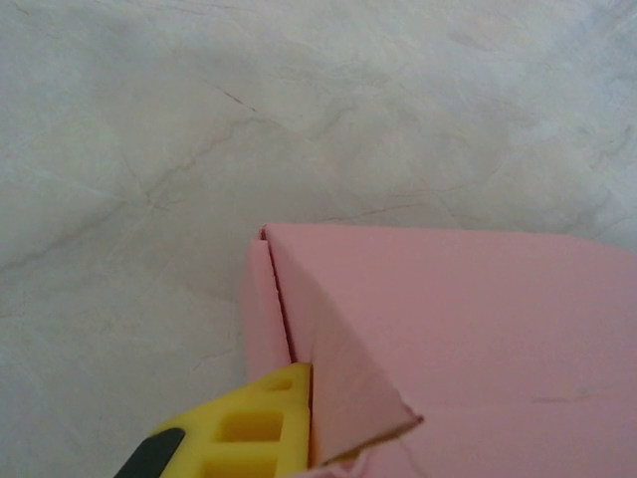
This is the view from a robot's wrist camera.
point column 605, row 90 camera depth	34.3 centimeters
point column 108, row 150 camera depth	15.8 centimeters
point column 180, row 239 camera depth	15.7 centimeters
